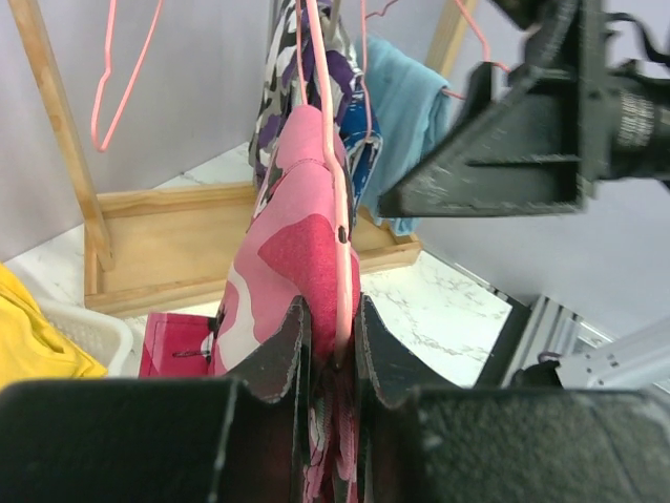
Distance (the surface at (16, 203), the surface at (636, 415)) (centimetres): 78
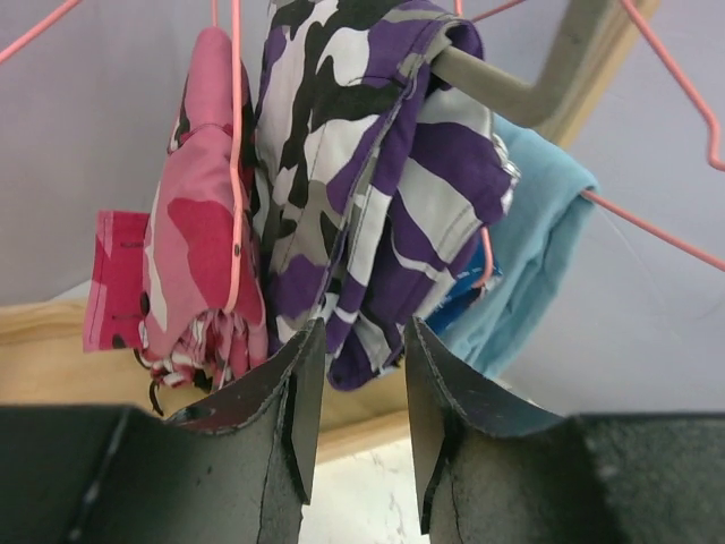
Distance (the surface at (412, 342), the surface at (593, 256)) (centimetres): 47
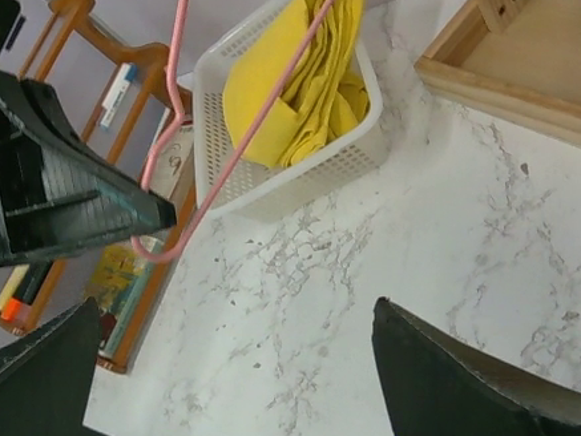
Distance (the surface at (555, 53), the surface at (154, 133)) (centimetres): 68
